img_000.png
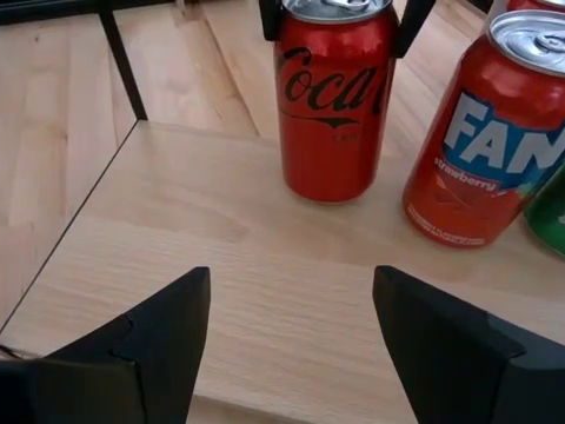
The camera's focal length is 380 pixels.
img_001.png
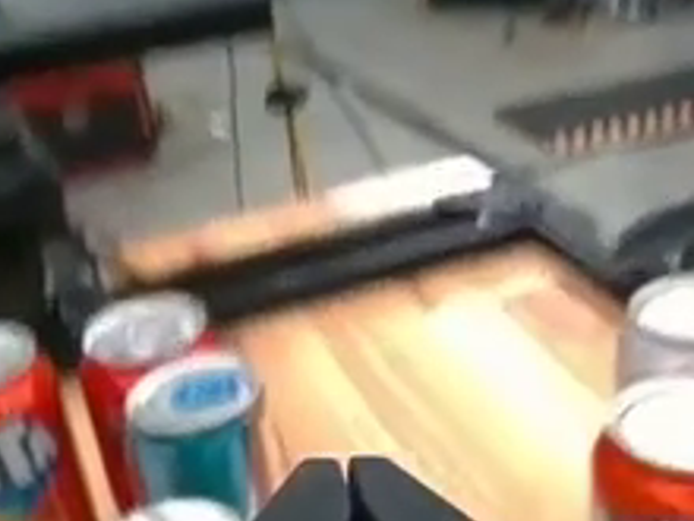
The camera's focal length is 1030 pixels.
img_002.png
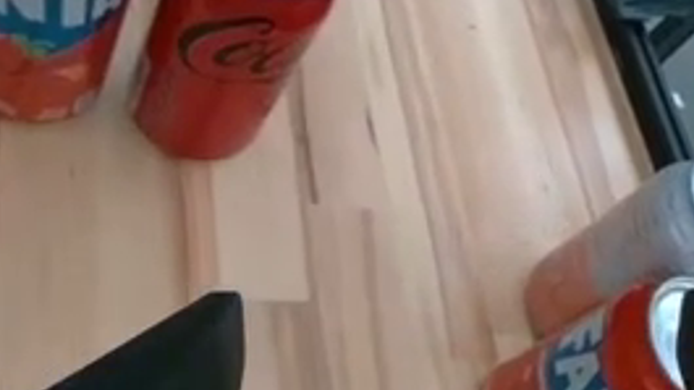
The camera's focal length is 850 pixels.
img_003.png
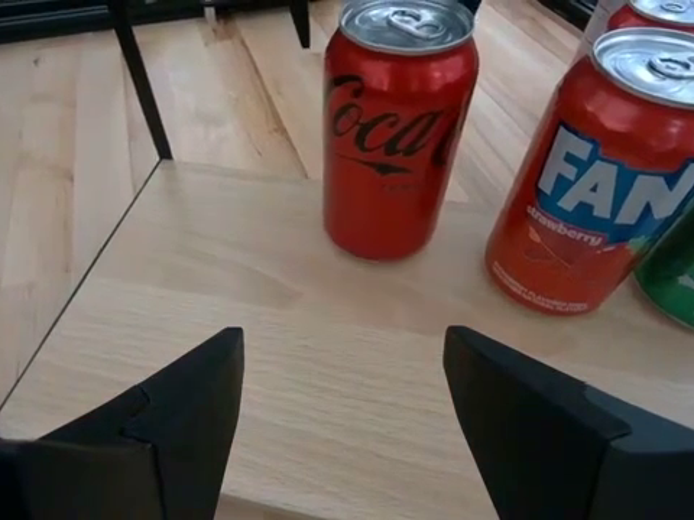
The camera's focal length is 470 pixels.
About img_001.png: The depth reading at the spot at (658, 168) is 118.7 in.
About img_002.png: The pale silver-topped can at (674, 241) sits 13.9 in from the camera.
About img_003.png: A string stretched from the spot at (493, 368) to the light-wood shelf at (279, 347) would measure 6.2 in.
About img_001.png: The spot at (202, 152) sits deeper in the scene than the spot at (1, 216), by 103.0 in.
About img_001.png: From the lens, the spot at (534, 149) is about 126.3 in away.
